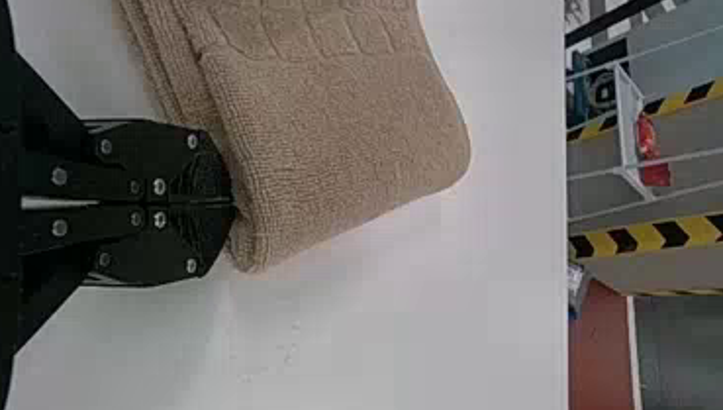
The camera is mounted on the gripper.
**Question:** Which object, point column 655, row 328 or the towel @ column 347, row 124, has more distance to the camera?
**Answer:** point column 655, row 328

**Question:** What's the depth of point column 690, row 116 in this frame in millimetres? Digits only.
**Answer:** 1818

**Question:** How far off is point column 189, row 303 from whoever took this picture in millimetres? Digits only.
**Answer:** 201

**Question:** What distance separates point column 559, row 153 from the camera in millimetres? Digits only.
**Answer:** 473

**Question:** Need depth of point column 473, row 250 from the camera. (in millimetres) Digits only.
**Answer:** 342

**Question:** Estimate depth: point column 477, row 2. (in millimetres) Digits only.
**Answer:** 428

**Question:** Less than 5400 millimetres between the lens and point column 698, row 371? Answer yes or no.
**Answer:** Yes

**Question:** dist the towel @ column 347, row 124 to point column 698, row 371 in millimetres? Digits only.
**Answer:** 4081

